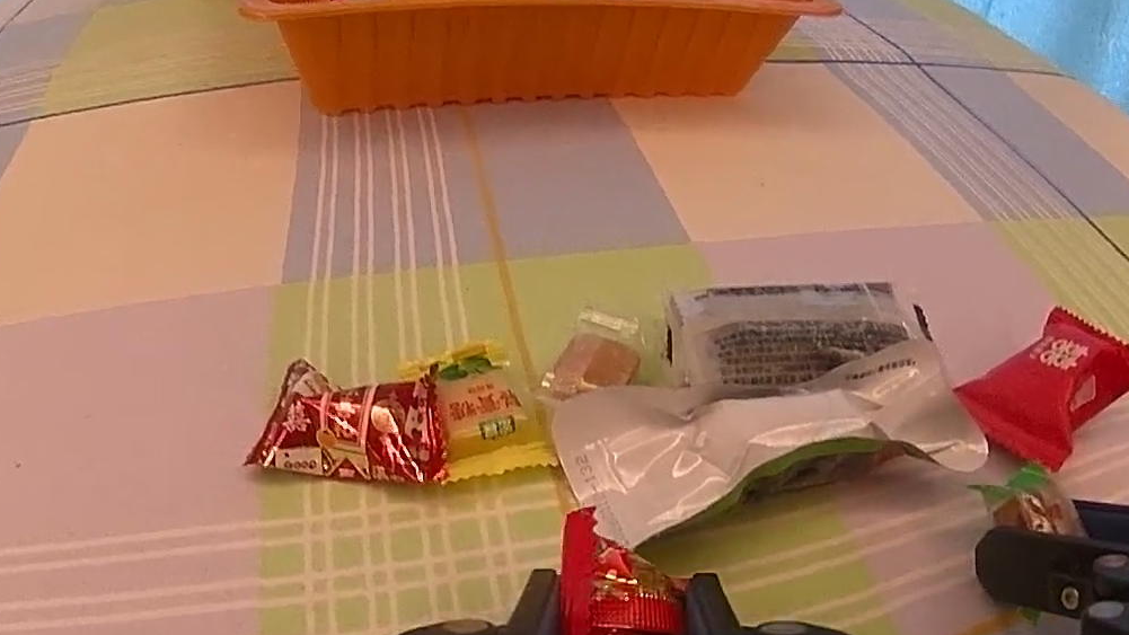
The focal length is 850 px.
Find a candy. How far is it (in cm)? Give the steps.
Pixel: (365, 433)
Opposite edges: (344, 480), (356, 387)
Size in the image = √((356 − 344)² + (480 − 387)²) = 94 px
Actual size ≈ 2.4 cm
Distance from the camera = focal length × actual size / size in the image = 850 × 2.4 / 94 = 21.7 cm
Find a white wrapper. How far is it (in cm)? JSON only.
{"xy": [647, 459], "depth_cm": 20.3}
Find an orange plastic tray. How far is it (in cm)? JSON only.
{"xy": [697, 11], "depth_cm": 34.7}
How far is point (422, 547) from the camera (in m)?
0.197
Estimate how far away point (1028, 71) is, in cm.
52.3
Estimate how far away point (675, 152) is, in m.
0.356
